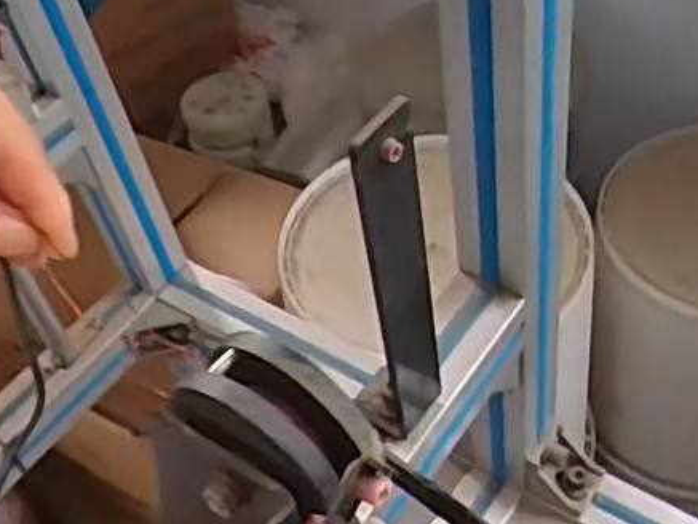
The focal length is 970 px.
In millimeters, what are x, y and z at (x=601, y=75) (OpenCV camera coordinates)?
(417, -308, 1587)

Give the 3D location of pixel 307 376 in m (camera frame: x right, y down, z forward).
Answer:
(-0.011, 0.029, 0.249)

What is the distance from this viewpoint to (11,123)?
0.269m

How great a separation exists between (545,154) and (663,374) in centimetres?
67.5

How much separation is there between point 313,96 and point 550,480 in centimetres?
80.8

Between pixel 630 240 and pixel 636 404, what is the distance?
0.638 feet

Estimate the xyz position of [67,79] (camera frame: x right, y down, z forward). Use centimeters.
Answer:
(-18.7, -12.2, 65.8)

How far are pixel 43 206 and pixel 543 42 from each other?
0.686 ft

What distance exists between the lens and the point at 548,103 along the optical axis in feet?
1.362

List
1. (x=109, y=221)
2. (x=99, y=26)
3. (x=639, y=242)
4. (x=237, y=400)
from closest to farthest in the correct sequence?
1. (x=237, y=400)
2. (x=109, y=221)
3. (x=639, y=242)
4. (x=99, y=26)

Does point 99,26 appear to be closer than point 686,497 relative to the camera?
No

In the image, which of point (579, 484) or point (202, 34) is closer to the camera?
point (579, 484)

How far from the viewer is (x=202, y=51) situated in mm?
1441

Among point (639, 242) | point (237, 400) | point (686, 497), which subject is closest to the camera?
point (237, 400)

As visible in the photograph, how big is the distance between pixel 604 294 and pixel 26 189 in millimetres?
791

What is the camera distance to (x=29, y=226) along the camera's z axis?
0.285m

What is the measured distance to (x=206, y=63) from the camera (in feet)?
4.747

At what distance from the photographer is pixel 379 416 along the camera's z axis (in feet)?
1.471

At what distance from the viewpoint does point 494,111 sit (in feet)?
1.325

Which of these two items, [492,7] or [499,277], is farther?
[499,277]

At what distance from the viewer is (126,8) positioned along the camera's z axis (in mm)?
1407

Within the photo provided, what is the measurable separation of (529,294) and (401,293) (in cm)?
13.7

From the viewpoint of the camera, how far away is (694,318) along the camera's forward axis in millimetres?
944
